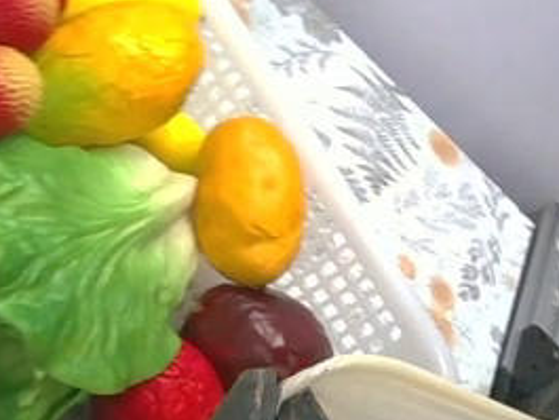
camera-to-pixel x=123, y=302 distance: 36.3 cm
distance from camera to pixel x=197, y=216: 43.9 cm
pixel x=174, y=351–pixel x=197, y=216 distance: 8.2 cm
